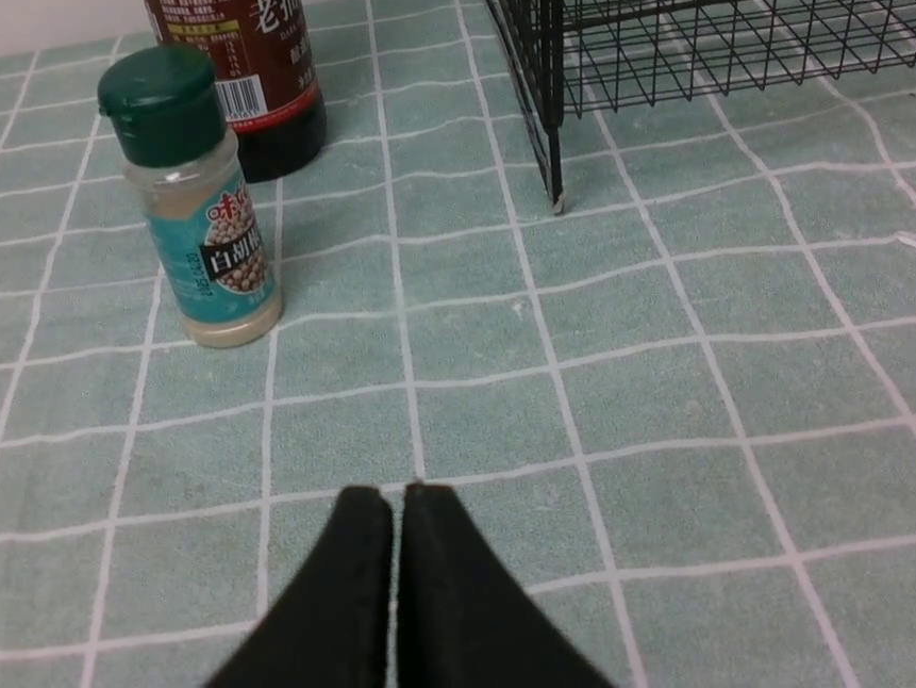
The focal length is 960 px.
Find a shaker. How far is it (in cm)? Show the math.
Position in the image: (200, 209)
Edges: (143, 50), (244, 344)
Apparent size = sqrt((244 - 143)^2 + (344 - 50)^2) = 311 px
Actual size: about 10.6 cm
Depth = focal length * actual size / apparent size = 960 * 10.6 / 311 = 32.7 cm
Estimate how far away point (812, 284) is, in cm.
32.9
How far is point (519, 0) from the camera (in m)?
0.388
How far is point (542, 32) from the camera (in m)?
0.334
